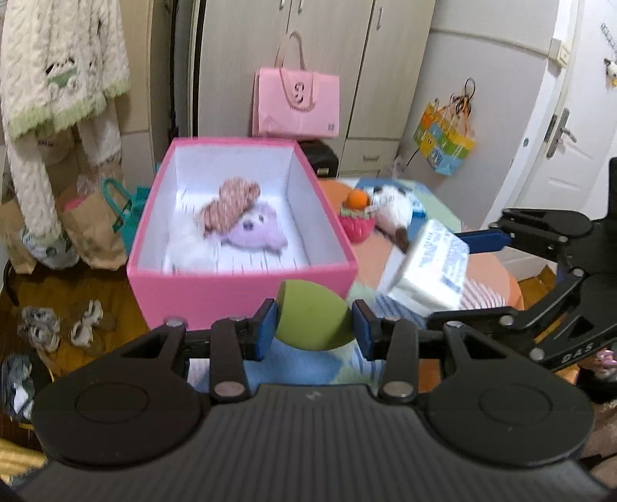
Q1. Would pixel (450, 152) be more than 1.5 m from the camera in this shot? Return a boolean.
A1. False

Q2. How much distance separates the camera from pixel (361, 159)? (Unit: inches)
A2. 55.6 in.

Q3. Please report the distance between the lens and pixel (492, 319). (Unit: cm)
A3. 12.9 cm.

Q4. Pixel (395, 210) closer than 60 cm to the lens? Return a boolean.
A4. True

